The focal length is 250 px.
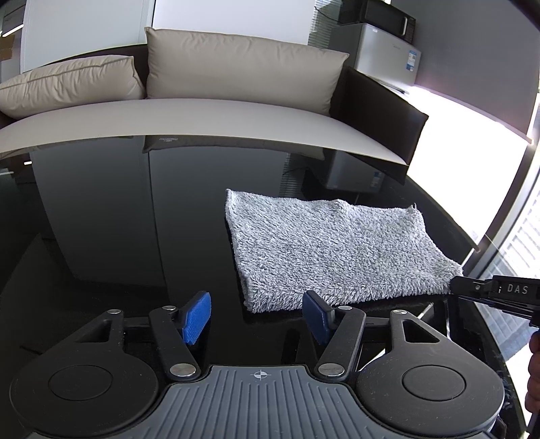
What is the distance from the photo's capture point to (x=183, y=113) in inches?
28.18

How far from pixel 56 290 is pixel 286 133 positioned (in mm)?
660

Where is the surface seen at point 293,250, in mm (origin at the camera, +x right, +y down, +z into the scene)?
(32, 14, 232)

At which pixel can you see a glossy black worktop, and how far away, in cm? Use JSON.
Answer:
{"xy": [101, 220], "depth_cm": 23.4}

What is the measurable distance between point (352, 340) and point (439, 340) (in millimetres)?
33

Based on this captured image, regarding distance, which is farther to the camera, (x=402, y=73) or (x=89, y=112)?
(x=402, y=73)

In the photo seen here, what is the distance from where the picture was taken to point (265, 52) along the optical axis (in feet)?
3.005

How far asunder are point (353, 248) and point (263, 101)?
101.6 centimetres

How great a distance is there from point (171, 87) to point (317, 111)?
706 millimetres

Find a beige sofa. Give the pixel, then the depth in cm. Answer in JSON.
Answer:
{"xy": [209, 111], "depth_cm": 76.1}

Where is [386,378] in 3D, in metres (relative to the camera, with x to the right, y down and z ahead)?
(0.034, 0.038, 0.053)

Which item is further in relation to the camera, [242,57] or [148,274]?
[242,57]

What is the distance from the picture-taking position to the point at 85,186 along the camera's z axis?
281mm

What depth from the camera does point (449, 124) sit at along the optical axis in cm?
98.7

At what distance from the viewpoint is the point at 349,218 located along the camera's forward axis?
0.947ft

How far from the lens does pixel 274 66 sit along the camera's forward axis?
945 millimetres

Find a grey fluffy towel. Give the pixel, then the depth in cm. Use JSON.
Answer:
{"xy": [331, 247], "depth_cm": 24.3}

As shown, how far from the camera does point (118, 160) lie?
348 millimetres

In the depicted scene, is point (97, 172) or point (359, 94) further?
point (359, 94)

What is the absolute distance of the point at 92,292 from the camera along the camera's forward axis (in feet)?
0.547
